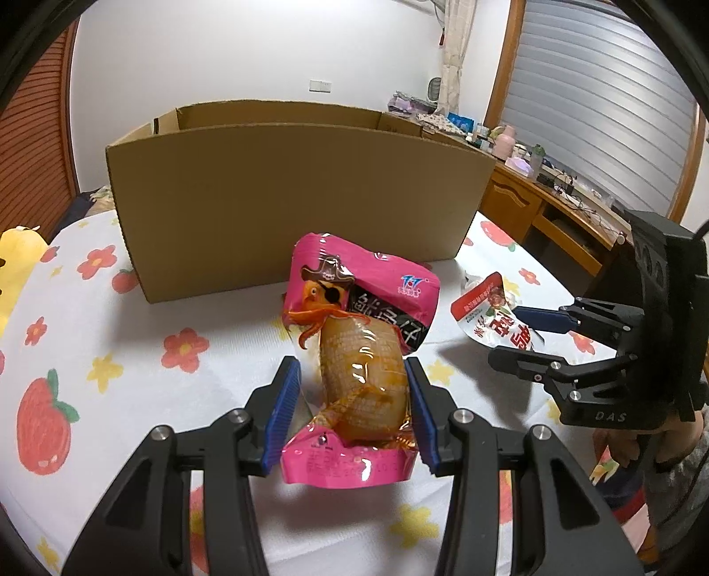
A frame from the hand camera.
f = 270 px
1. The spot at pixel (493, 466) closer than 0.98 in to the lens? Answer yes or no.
no
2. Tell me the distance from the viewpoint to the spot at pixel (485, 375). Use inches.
approx. 6.9 in
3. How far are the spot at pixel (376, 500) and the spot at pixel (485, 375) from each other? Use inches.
approx. 4.6 in
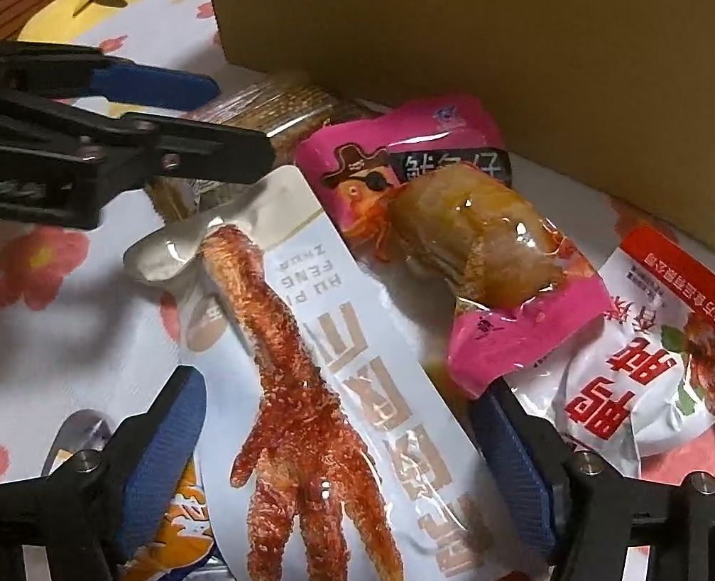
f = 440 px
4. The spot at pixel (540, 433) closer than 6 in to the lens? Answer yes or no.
yes
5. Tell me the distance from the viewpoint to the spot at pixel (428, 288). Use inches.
approx. 5.6 in
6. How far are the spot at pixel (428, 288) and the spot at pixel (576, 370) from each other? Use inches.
approx. 2.2 in
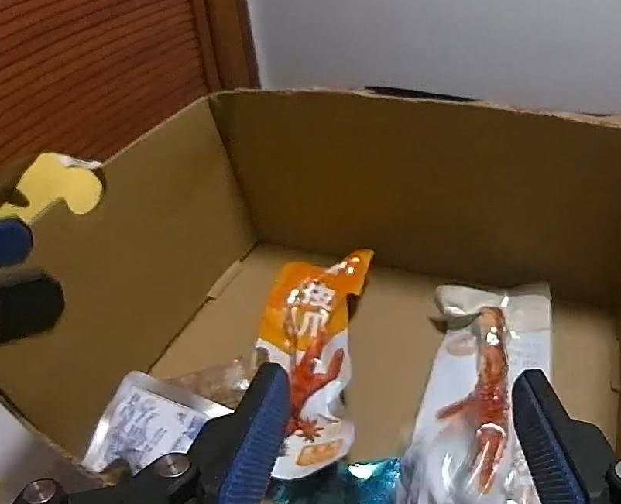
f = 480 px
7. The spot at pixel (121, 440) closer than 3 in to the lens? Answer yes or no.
no
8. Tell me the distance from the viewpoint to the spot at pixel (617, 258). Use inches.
approx. 9.3 in
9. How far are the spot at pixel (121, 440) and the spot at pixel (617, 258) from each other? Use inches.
approx. 11.2 in
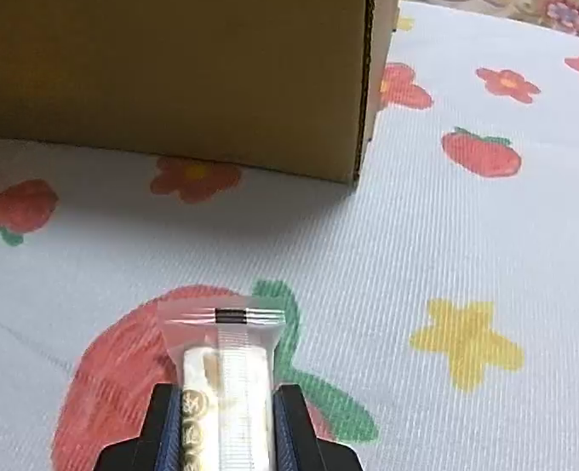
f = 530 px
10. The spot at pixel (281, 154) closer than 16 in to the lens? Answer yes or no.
yes
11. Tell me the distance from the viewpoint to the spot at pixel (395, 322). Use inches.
approx. 5.7 in
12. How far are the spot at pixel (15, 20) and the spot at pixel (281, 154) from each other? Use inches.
approx. 4.4 in
